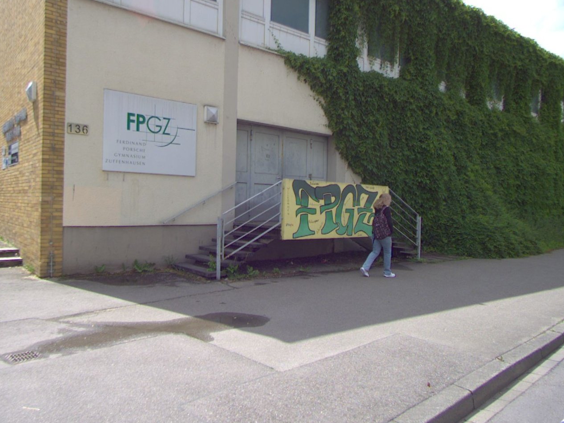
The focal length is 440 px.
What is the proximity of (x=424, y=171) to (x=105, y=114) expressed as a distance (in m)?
9.96

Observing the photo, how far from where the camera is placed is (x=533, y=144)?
1996 centimetres

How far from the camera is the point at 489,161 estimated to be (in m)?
17.0

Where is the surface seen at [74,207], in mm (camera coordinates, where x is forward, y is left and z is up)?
(7407, 3669, 70)

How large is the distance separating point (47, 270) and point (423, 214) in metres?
11.0

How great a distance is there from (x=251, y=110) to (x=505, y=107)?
12.7 m

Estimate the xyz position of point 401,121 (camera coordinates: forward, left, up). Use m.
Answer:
(13.73, -3.51, 2.59)

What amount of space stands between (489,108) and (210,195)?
12495 millimetres

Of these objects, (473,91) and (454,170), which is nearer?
(454,170)

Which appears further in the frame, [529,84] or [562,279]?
[529,84]

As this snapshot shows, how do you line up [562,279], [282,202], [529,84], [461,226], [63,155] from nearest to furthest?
[63,155]
[282,202]
[562,279]
[461,226]
[529,84]

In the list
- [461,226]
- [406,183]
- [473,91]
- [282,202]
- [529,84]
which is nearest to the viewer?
[282,202]

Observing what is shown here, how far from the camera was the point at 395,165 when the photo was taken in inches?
530

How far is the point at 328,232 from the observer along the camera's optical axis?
956 cm

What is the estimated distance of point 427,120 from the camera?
47.3 feet

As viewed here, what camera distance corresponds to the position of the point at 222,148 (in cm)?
957

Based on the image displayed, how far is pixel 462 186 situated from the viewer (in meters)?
15.2

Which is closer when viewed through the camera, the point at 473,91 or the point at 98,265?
the point at 98,265

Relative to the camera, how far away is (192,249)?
9.15 m

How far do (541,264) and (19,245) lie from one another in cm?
1285

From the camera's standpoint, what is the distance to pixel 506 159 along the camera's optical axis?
17.6m

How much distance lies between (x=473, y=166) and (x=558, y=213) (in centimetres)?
825

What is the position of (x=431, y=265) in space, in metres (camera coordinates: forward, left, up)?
(11.38, -3.58, -1.25)
